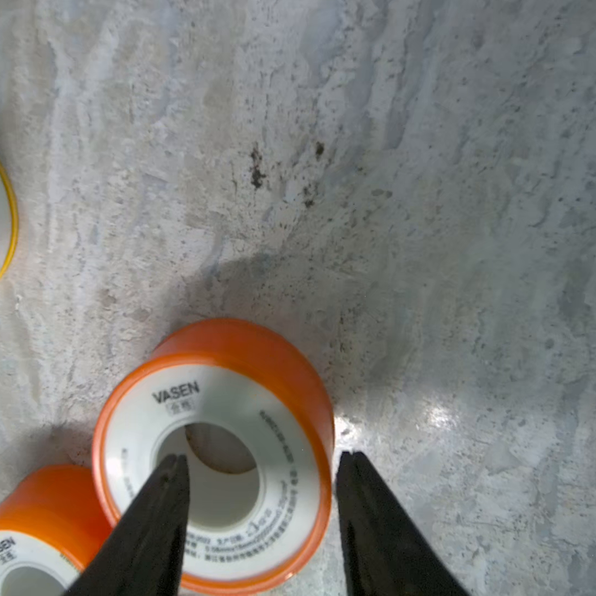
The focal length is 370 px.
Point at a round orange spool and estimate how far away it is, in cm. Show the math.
Location: (227, 375)
Opposite edges: (131, 372), (321, 539)
Apparent size = √((321 − 131)² + (539 − 372)²) = 253 px
Actual size ≈ 6.3 cm
Depth = focal length × actual size / apparent size = 370 × 6.3 / 253 = 9.2 cm
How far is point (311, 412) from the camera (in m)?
0.096
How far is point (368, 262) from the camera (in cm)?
10.7
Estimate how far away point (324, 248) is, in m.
0.109
